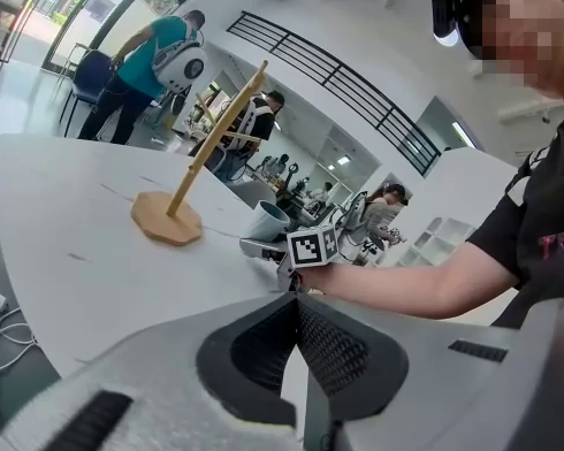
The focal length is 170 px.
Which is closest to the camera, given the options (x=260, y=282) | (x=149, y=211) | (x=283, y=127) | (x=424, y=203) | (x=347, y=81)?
(x=149, y=211)

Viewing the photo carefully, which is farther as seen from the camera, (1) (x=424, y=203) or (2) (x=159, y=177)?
(1) (x=424, y=203)

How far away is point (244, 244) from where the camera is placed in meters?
0.376

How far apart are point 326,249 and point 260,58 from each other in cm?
458.0

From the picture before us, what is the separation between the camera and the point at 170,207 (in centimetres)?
32.9

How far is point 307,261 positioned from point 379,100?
162.41 inches

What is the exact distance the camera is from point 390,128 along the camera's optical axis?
2919mm

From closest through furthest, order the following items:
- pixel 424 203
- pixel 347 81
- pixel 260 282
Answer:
1. pixel 260 282
2. pixel 424 203
3. pixel 347 81

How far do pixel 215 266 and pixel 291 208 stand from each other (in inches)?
120.02

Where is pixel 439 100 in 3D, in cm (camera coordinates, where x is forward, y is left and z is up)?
(237.9, -344.9, 270.6)

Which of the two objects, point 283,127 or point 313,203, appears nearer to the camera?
point 313,203

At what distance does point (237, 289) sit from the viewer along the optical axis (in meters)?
0.333

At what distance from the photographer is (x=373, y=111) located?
289.1cm

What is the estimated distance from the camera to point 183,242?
0.314m

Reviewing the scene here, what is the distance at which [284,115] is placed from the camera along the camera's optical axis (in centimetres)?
463.2

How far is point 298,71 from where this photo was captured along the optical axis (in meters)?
2.891

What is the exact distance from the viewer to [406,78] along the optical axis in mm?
2419

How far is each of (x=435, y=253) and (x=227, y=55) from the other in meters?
6.157

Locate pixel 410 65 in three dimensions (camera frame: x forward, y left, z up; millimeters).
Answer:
(2261, -2751, 3457)

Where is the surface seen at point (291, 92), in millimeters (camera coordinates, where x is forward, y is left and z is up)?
(3134, -170, 2863)

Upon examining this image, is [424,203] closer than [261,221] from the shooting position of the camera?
No

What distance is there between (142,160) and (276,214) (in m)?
0.420

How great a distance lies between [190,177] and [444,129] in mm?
4856
